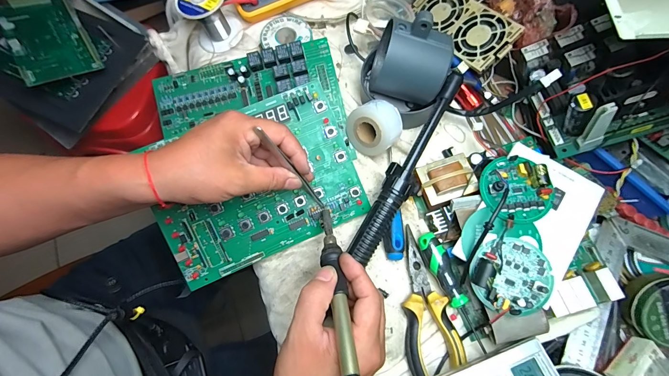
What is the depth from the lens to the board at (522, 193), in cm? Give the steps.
Edges: (479, 189), (553, 189)
True size across the view ≈ 7.5 cm
Apparent size = 553 - 479 = 74 px
Focal length ≈ 320 px
Depth = focal length · true size / apparent size = 320 · 7.5 / 74 = 32.4 cm
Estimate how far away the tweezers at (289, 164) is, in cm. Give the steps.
Edges: (253, 128), (325, 207)
True size across the view ≈ 10.6 cm
Apparent size = √((325 - 253)² + (207 - 128)²) = 107 px
Depth = focal length · true size / apparent size = 320 · 10.6 / 107 = 31.7 cm
